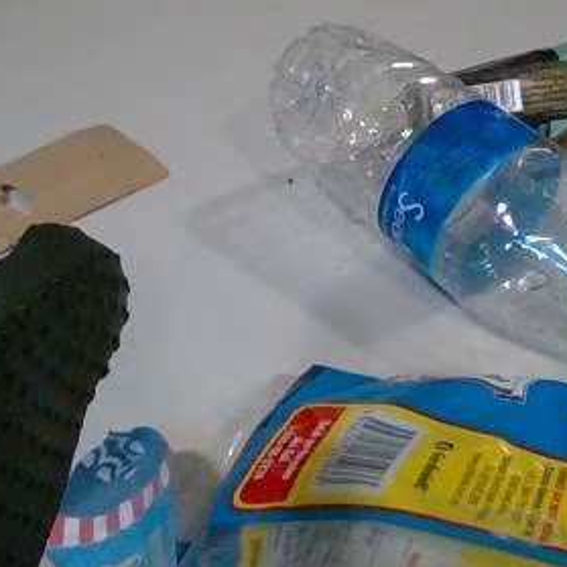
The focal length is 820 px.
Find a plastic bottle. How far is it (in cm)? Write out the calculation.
Location: (500, 212)
Endpoints: (435, 280), (541, 139)
Apparent size = √((541 - 435)² + (280 - 139)²) = 176 px
Real size ≈ 4.7 cm
Distance from the camera = focal length × real size / apparent size = 820 × 4.7 / 176 = 21.9 cm
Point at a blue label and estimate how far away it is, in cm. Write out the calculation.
Location: (474, 139)
Endpoints: (391, 240), (500, 109)
Apparent size = √((500 - 391)² + (240 - 109)²) = 170 px
Real size ≈ 4.6 cm
Distance from the camera = focal length × real size / apparent size = 820 × 4.6 / 170 = 22.2 cm
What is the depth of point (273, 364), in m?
0.22
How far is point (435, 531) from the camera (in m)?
0.14
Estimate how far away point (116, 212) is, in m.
0.29
